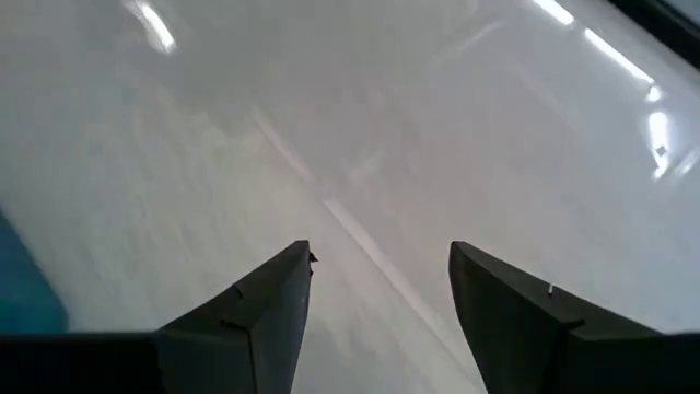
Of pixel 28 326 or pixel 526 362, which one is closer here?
pixel 526 362

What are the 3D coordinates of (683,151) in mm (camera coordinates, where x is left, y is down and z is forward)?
(-271, -37, 286)

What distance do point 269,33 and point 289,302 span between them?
0.269 meters

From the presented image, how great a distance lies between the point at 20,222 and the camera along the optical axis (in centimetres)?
20.9

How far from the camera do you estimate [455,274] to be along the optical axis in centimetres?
10.4

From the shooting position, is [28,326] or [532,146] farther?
[532,146]

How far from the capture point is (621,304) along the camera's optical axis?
0.229 m

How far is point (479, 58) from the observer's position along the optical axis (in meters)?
0.303

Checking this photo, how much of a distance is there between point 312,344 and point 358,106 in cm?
16.8

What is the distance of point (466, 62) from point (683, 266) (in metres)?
0.216

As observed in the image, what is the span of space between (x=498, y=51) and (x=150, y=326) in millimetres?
331

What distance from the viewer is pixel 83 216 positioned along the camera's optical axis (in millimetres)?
215

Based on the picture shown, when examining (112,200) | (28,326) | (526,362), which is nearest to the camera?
(526,362)

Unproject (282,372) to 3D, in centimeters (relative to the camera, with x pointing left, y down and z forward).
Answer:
(1.4, 3.7, 7.4)

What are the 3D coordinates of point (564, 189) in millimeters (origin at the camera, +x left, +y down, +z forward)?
(-158, -5, 259)

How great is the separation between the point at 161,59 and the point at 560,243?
0.318m

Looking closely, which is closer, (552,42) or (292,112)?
(292,112)

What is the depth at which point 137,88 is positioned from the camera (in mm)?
255

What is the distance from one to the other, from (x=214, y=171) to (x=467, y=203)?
0.173 m

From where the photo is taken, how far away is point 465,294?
0.317ft

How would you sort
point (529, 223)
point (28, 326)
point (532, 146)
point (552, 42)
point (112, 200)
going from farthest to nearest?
1. point (552, 42)
2. point (532, 146)
3. point (529, 223)
4. point (112, 200)
5. point (28, 326)

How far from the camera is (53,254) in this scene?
8.04 inches

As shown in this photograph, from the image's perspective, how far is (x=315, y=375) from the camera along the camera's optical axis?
0.195 metres
